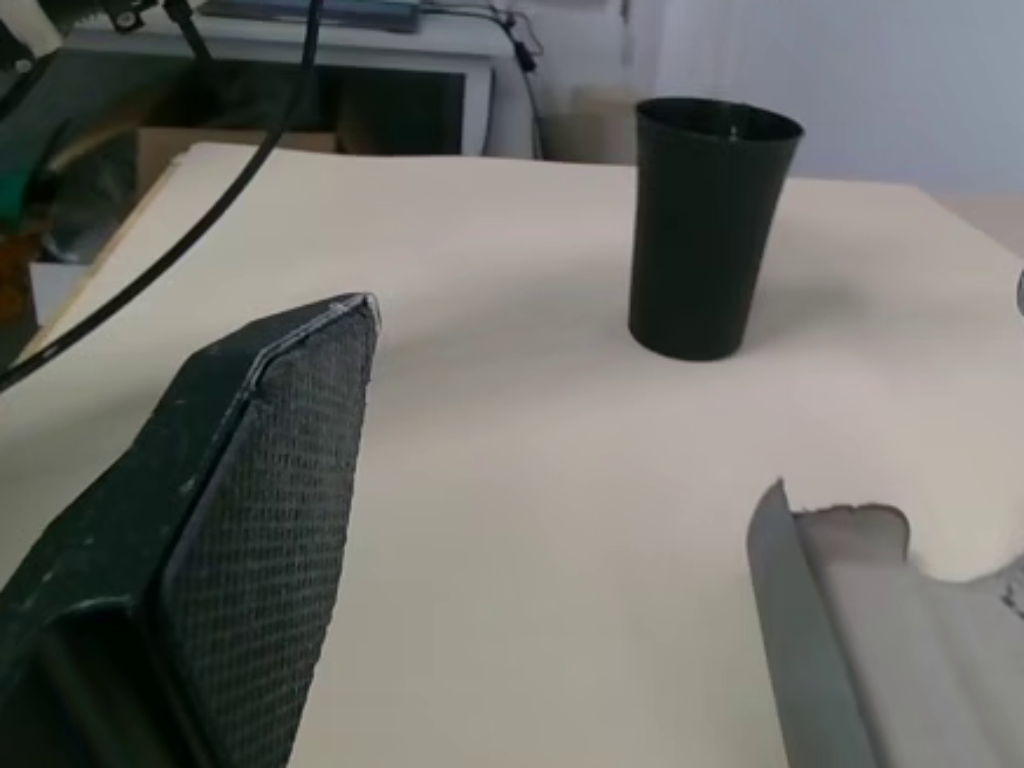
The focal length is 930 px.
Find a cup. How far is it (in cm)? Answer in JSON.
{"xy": [704, 303], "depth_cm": 44.0}
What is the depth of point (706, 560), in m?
0.320
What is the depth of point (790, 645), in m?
0.266
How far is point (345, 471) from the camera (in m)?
0.089
